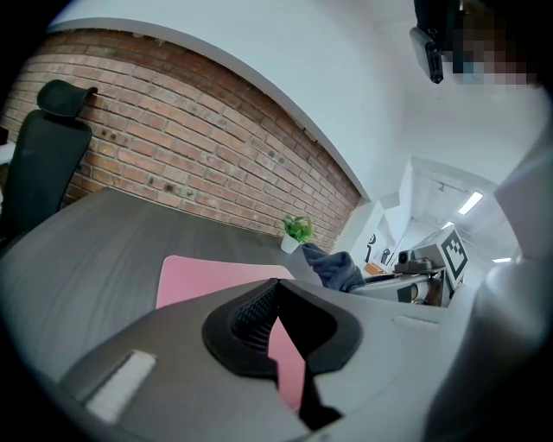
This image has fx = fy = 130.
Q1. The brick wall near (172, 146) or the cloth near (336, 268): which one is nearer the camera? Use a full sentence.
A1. Depth-wise, of the brick wall near (172, 146) and the cloth near (336, 268), the nearer is the cloth.

